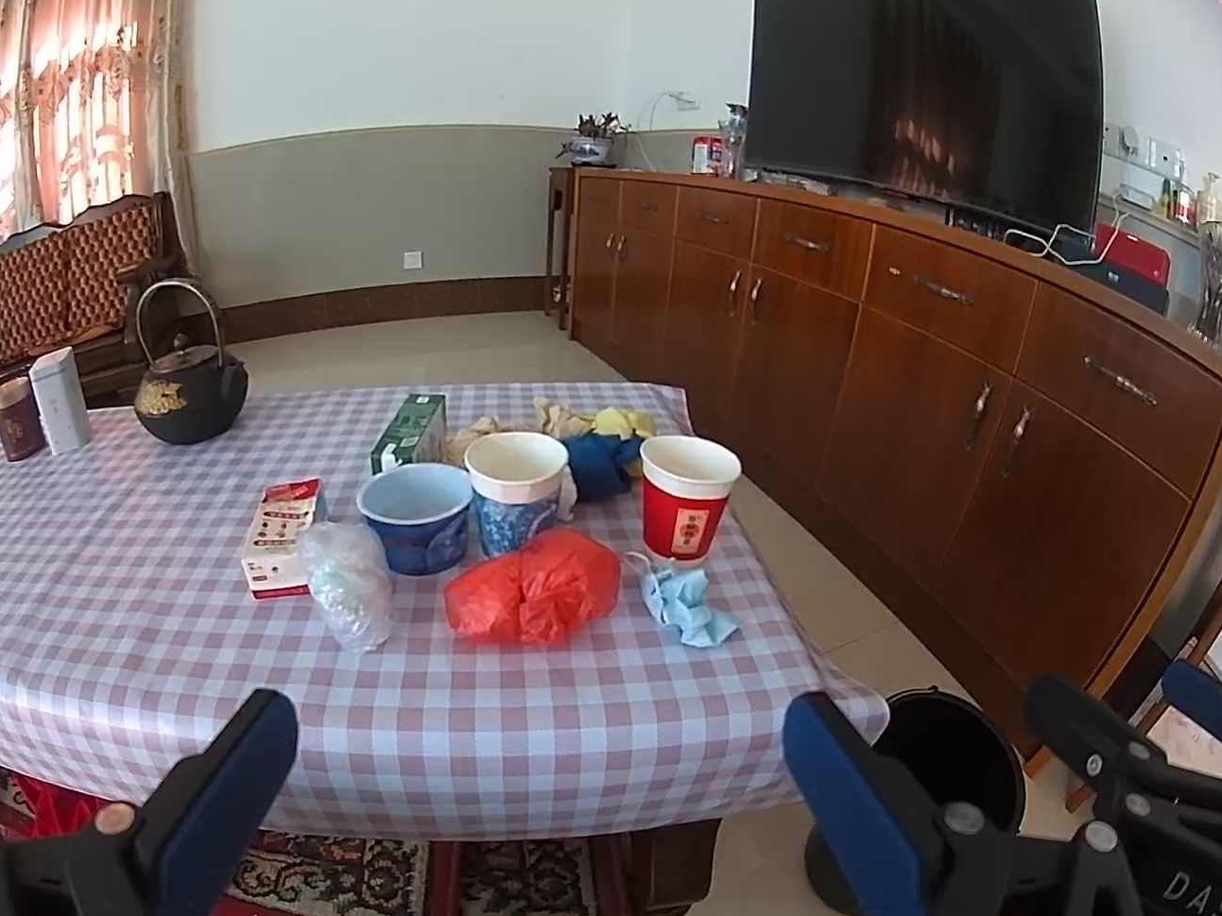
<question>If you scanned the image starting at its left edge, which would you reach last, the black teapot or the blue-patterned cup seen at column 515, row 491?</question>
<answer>The blue-patterned cup</answer>
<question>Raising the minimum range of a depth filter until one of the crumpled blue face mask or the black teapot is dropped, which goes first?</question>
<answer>The crumpled blue face mask</answer>
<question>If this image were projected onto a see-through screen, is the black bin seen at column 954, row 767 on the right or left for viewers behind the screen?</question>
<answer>Left</answer>
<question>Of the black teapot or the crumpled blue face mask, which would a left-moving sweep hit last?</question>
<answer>The black teapot</answer>
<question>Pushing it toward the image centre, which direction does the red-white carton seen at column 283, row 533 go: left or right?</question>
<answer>Right</answer>
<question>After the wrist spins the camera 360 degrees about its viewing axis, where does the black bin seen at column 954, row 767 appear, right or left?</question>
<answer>Right</answer>
